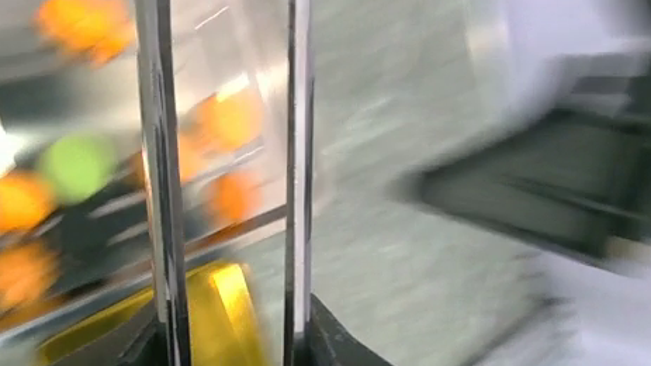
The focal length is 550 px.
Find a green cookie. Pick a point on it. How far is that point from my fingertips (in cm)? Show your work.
Where the fingertips would meet: pixel (240, 301), depth ≈ 14.9 cm
Green cookie: pixel (78, 165), depth ≈ 38.7 cm
Forward = object depth - fingertip depth = 38.7 - 14.9 = 23.8 cm
Right of the fingertips ≈ -12.4 cm
Down from the fingertips ≈ -6.7 cm
Distance = √(forward² + right² + down²) = √(23.8² + (-12.4)² + (-6.7)²) = 27.7 cm
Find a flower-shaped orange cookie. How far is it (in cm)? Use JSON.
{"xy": [85, 20], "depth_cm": 38.6}
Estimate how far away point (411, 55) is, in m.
0.599
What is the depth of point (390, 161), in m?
0.581
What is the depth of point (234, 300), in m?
0.468
